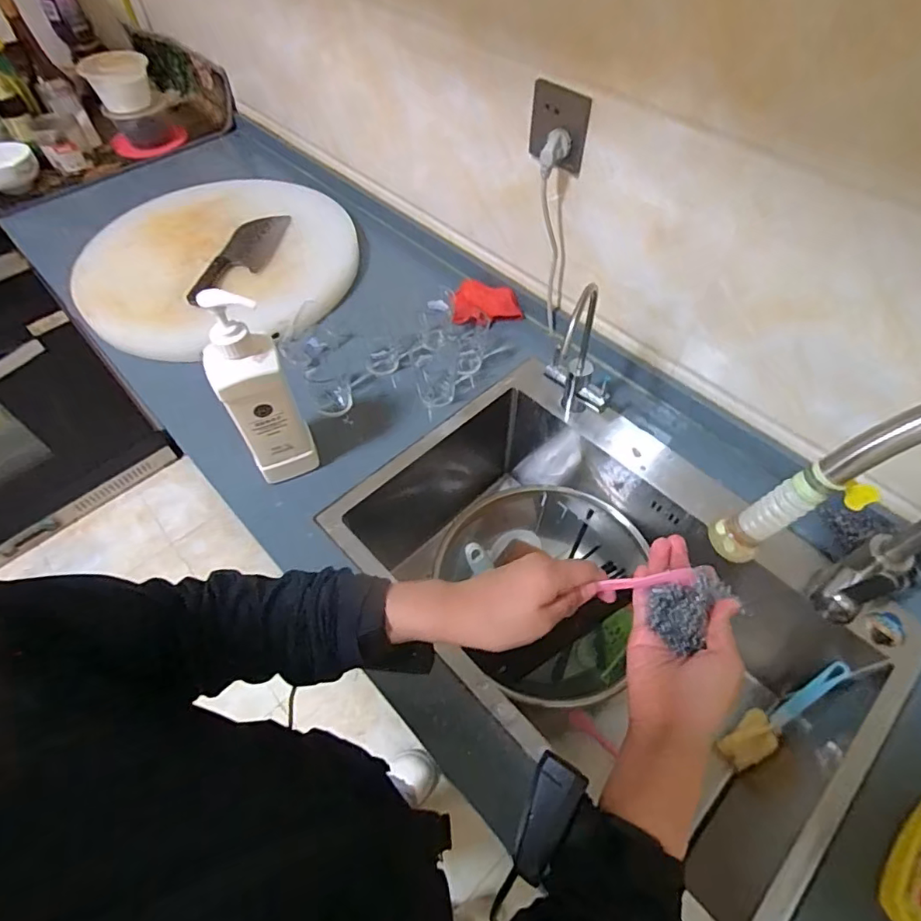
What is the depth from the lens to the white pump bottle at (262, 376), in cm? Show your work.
Edge pixels: (211, 289), (289, 480)
Physical size across the line of sight ≈ 25.0 cm
Apparent size = √((289 − 211)² + (480 − 289)²) = 206 px
Focal length ≈ 530 px
Distance from the camera = focal length × physical size / apparent size = 530 × 25.0 / 206 = 64.3 cm
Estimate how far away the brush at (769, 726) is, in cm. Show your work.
Edge pixels: (730, 767), (840, 661)
Physical size across the line of sight ≈ 20.4 cm
Apparent size = √((840 − 730)² + (767 − 661)²) = 153 px
Distance from the camera = focal length × physical size / apparent size = 530 × 20.4 / 153 = 70.7 cm
